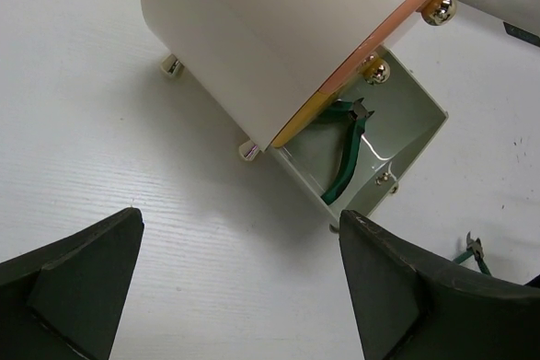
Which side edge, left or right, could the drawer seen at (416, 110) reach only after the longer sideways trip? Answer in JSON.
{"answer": "left"}
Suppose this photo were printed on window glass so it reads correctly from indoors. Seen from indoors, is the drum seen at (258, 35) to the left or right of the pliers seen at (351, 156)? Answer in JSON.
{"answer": "left"}
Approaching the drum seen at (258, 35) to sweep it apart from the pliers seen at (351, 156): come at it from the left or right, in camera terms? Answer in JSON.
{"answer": "right"}
